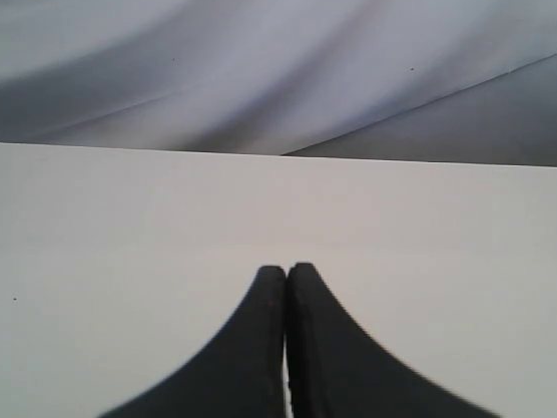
camera proximity pixel (17, 120) vs pixel (179, 384): pixel (179, 384)
camera proximity pixel (119, 21) vs pixel (465, 257): pixel (465, 257)
pixel (465, 257) to pixel (42, 121) dist (centimetres): 82.3
estimated depth of pixel (456, 157) (centimetres): 97.0
pixel (42, 121) camera distance (centimetres): 95.8
pixel (132, 67) depth value (centimetres): 90.0
